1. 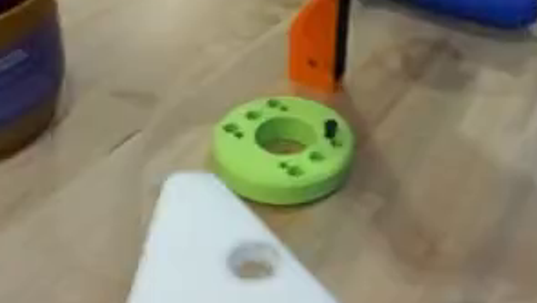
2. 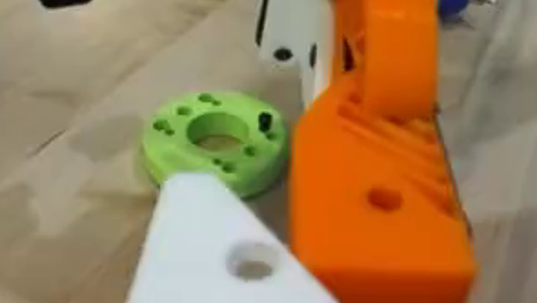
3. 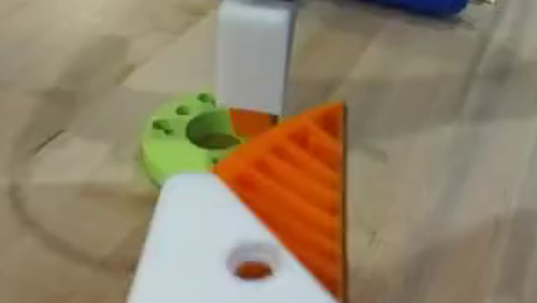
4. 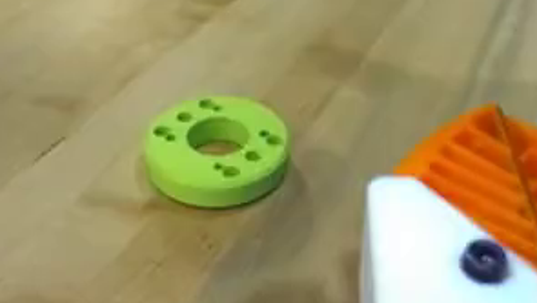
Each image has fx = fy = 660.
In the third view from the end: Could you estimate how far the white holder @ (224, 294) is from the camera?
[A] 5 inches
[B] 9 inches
A
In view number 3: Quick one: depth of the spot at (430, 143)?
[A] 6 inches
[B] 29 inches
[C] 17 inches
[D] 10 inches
C
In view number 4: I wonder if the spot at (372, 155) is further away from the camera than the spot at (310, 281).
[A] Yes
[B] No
A
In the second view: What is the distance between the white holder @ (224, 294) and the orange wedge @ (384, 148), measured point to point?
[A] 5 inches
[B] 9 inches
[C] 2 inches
C
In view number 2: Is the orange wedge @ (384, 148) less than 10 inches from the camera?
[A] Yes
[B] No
A
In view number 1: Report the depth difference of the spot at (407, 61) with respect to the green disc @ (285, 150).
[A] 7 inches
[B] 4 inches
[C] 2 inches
B
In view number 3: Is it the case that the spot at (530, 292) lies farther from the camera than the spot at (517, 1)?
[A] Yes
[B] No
B
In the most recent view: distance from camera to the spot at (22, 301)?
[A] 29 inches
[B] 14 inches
B
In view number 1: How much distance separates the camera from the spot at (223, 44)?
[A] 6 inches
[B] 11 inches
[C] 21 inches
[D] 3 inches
C
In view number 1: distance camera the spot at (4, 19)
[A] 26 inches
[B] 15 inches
B
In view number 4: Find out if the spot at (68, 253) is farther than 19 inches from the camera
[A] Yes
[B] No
B
